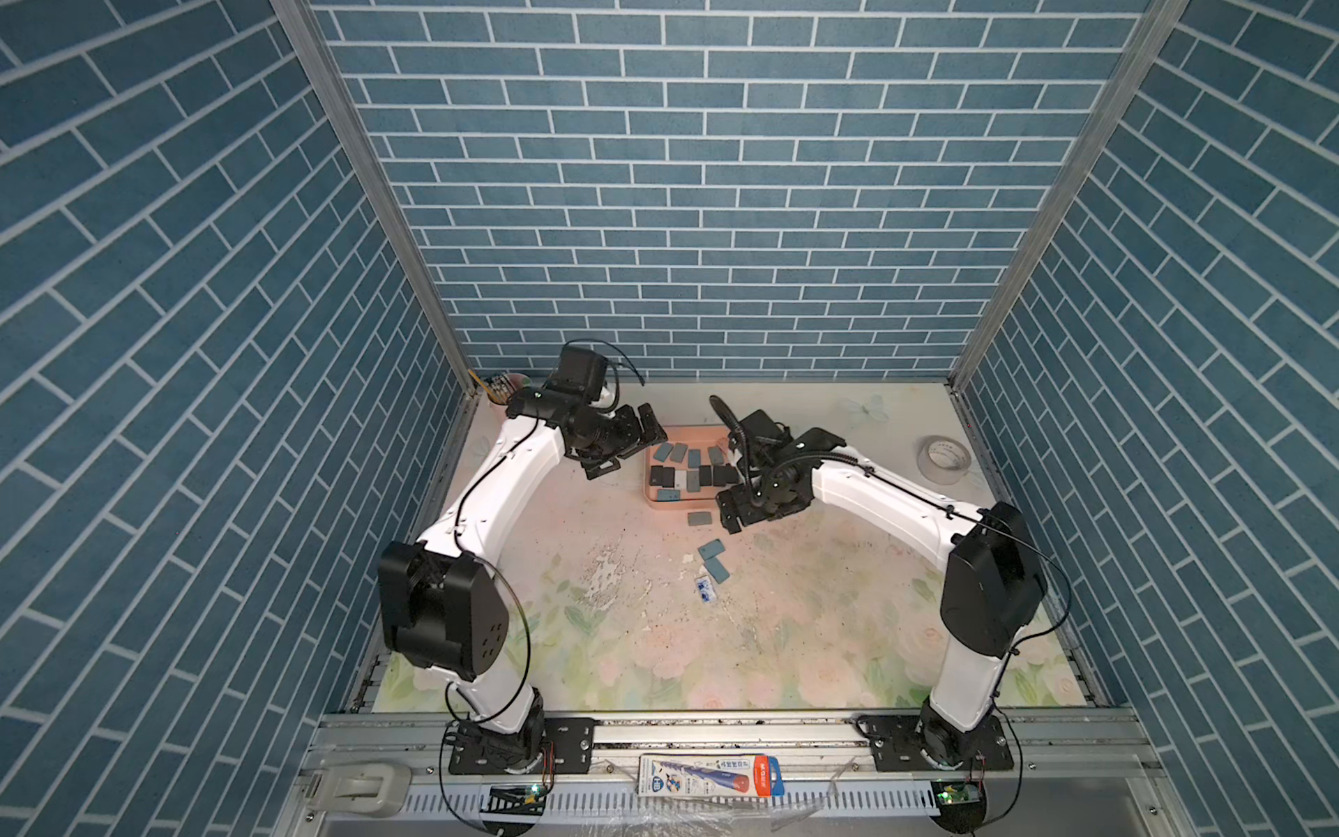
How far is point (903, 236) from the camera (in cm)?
98.9
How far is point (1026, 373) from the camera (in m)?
1.033
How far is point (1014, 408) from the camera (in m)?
1.074
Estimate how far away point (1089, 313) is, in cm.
86.8
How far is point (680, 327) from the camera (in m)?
1.153
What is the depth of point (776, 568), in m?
0.938
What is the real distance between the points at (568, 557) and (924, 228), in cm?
91.2
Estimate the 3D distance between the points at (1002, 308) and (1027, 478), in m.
0.364
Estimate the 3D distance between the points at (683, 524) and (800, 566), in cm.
23.1
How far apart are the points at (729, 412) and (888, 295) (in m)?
0.585
